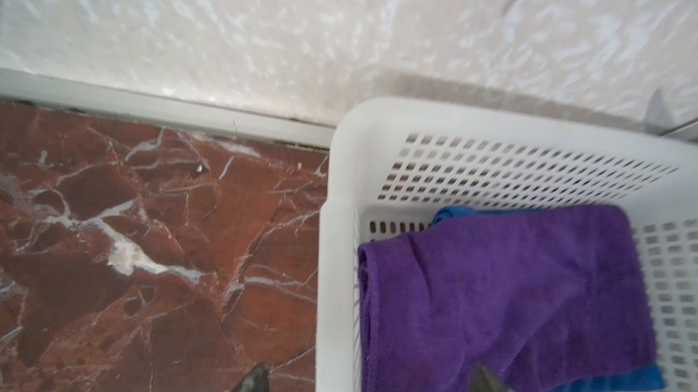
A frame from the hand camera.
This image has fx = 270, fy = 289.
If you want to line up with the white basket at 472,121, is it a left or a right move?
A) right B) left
A
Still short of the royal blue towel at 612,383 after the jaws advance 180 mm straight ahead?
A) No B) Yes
A
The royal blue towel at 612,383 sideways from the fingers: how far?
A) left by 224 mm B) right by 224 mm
B
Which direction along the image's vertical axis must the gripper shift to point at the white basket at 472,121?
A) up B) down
A
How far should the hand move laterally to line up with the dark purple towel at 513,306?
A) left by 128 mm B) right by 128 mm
B
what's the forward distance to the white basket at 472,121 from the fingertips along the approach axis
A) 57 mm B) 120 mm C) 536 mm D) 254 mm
B
